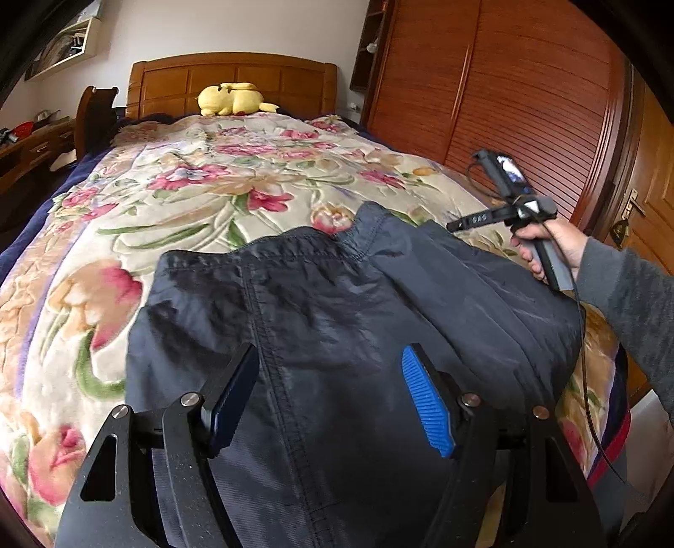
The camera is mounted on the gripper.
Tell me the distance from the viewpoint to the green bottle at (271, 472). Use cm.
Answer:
not visible
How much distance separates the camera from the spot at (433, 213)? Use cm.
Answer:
54.2
